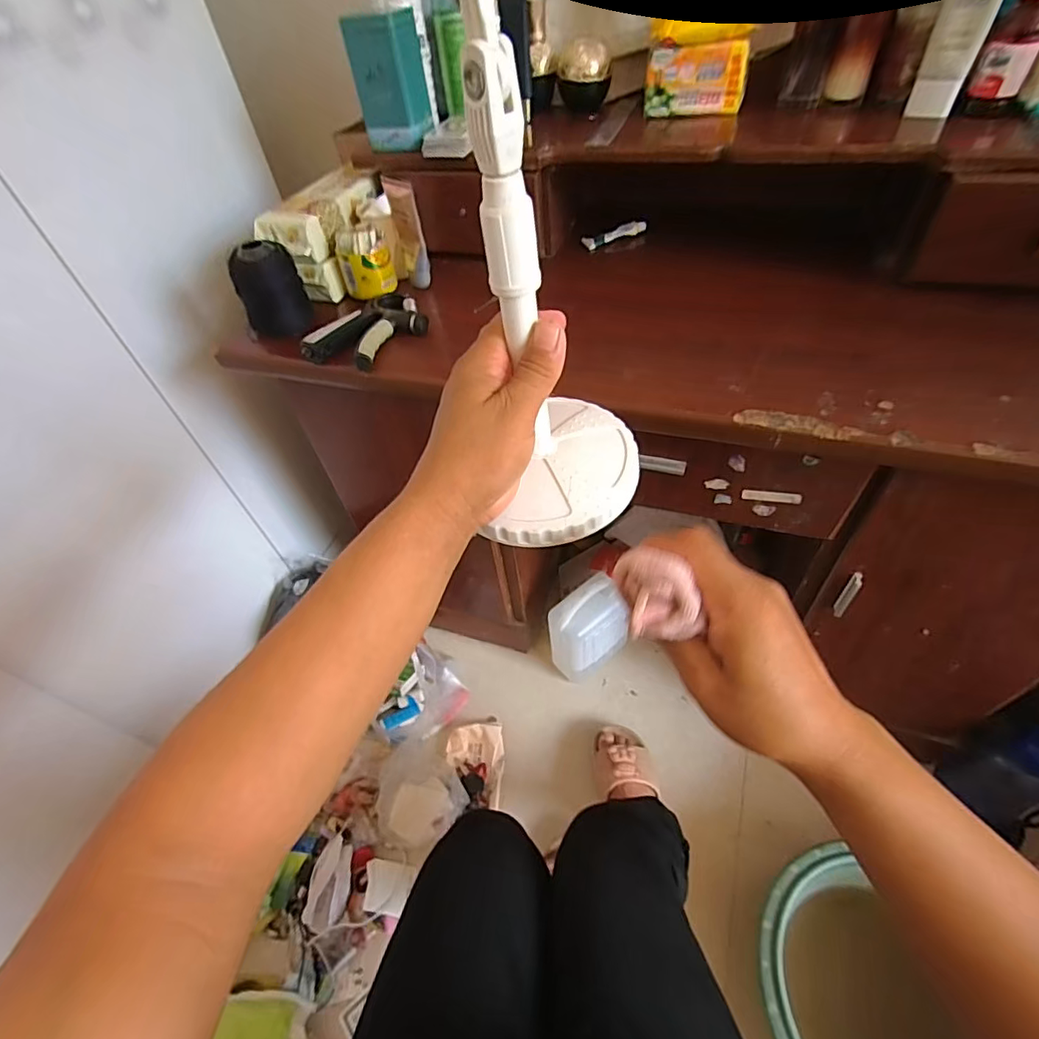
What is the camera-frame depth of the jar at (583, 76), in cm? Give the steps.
Edges: (585, 37), (585, 115)
Actual size across the view ≈ 10.2 cm
Size in pixels = 115 - 37 = 78 px
Focal length ≈ 520 px
Depth = focal length * actual size / size in pixels = 520 * 10.2 / 78 = 68.0 cm
